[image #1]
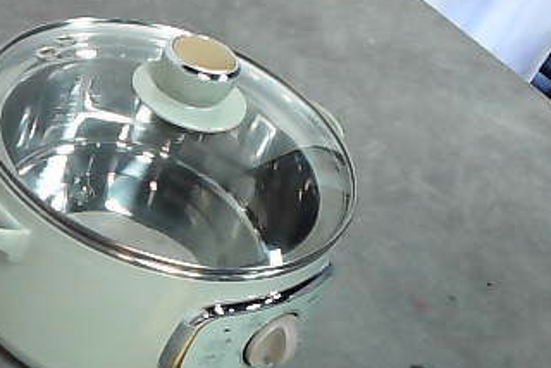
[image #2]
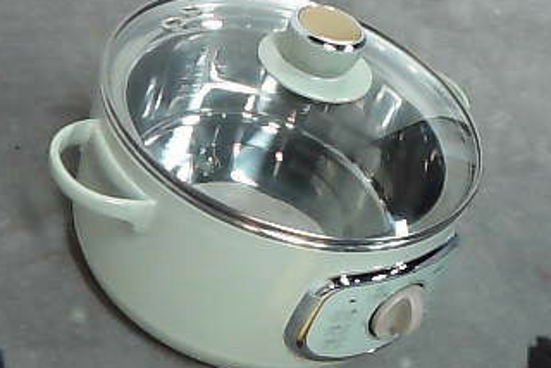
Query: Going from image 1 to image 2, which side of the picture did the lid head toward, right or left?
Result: right
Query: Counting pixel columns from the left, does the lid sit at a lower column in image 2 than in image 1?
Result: no
